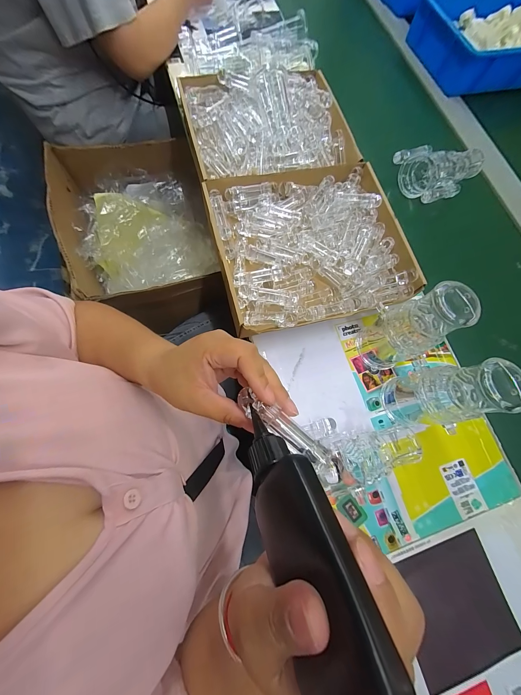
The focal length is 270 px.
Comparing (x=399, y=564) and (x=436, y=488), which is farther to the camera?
(x=436, y=488)

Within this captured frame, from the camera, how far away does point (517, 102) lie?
0.818 m

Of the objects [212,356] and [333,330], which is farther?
[333,330]

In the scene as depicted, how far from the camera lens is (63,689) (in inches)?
5.95

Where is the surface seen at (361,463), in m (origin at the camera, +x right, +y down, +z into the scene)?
(0.128, 0.146, 0.335)

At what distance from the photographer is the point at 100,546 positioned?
0.642 ft

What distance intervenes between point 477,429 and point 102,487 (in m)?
0.514

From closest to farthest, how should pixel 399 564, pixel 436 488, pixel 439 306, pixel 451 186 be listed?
pixel 439 306
pixel 399 564
pixel 436 488
pixel 451 186

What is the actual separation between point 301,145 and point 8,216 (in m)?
1.602

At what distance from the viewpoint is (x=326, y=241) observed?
1.478 ft

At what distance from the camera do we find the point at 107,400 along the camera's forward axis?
9.89 inches

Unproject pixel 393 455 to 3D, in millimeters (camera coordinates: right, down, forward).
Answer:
(179, 144, 357)

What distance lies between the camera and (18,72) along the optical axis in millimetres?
579

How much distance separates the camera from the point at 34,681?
0.475 feet

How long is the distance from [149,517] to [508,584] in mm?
489

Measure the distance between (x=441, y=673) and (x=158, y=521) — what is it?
1.372 feet

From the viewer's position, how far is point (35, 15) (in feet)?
1.684

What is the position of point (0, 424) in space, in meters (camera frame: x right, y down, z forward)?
(-0.176, 0.052, 0.181)

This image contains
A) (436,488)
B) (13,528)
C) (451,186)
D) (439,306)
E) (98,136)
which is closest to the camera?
(13,528)

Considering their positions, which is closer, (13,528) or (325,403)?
(13,528)

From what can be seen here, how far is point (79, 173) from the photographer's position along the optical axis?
686mm

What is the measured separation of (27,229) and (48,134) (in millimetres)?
867
